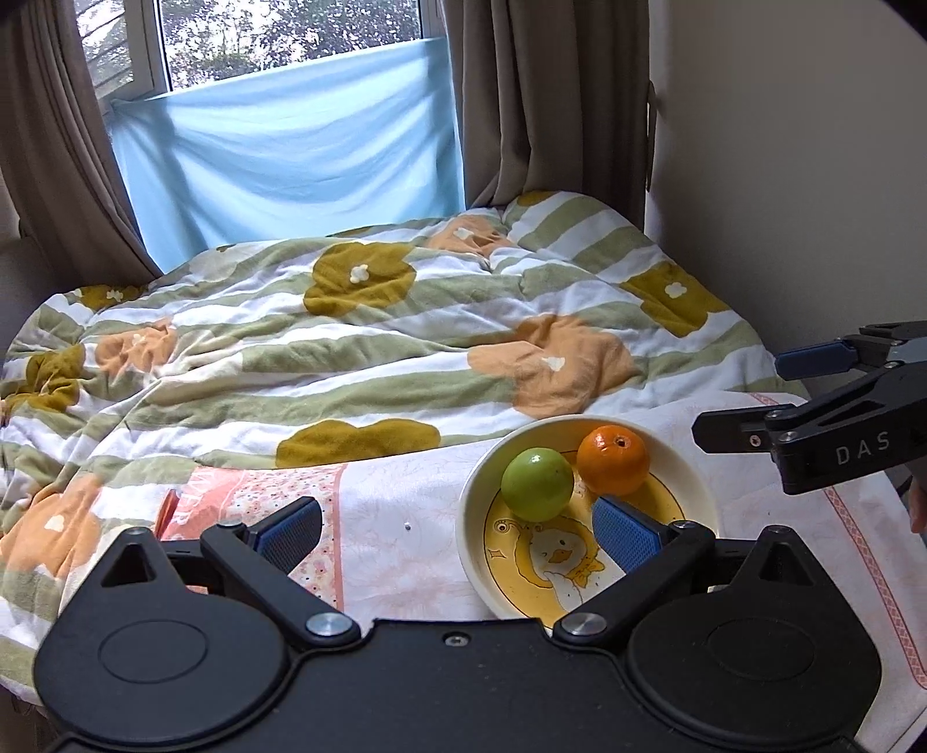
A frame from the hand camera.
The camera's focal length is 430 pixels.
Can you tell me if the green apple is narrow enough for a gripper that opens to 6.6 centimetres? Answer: Yes.
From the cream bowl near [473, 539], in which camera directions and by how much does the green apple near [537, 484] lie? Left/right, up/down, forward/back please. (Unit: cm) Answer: 4.5 to the right, 4.0 up, 0.0 back
